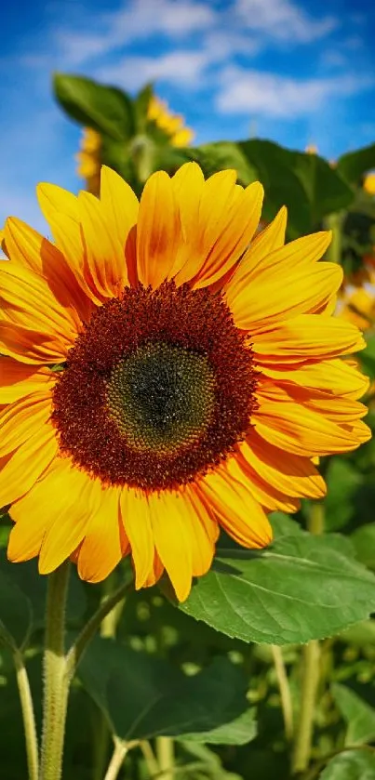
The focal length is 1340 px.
Checking: how far is the green leaf at (159, 692) from my camera right now (cm)? -> approx. 85.1 cm
How far from the camera would you say the flower disc florets at (155, 388) is (cm)? -> approx. 70.6 cm
Camera-to-orange petal at (157, 231) range (cm)? -> approx. 64.5 cm
From this vantage point, how far off is the surface at (239, 608) (cm)? -> approx. 68.2 cm
What's the range from the camera to the surface at (301, 290) (cm)? -> approx. 66.7 cm
What's the camera's distance to the surface at (67, 310) (cm)? -> approx. 66.1 cm
